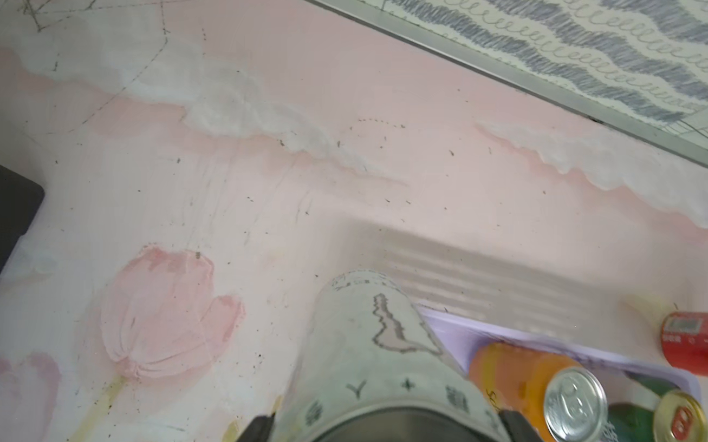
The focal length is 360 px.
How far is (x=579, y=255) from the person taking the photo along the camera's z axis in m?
0.406

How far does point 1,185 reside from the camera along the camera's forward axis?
287 mm

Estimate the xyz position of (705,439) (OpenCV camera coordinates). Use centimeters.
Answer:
(27.9, 16.2, 26.1)

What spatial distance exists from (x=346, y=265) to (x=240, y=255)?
10.0cm

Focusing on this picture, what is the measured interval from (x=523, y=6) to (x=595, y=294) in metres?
0.311

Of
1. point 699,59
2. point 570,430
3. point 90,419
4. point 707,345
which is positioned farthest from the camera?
point 699,59

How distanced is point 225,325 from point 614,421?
34.4 cm

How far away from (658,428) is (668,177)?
33.2 centimetres

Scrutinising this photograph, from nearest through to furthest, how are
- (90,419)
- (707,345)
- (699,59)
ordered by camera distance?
(90,419), (707,345), (699,59)

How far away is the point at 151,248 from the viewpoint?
13.49 inches

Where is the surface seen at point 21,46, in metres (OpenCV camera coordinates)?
(-0.297, -0.147, 0.360)

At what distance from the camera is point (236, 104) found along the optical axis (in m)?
0.379

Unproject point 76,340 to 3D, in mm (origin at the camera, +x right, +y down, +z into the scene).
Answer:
(-227, 93, 321)

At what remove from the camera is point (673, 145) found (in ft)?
1.556

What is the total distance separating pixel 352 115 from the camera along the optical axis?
39.6 cm

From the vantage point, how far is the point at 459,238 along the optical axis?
387 millimetres

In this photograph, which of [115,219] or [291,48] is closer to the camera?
[115,219]

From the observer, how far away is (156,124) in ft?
1.195

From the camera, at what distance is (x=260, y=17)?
15.79 inches

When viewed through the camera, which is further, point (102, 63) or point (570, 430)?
point (102, 63)

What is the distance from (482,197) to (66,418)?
422mm

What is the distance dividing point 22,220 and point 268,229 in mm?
190

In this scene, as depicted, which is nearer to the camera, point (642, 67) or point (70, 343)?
point (70, 343)
